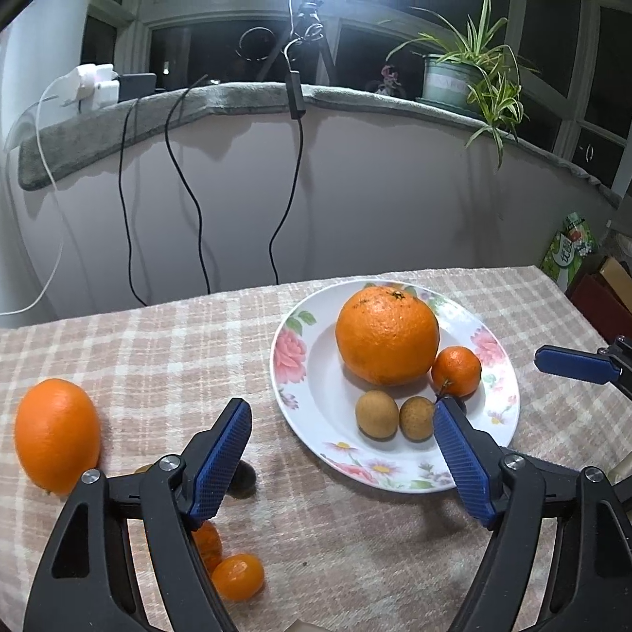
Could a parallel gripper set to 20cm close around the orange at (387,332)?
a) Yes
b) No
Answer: a)
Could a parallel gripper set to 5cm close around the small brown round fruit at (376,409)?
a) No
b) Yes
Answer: b)
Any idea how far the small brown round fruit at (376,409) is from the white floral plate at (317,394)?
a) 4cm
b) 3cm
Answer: a)
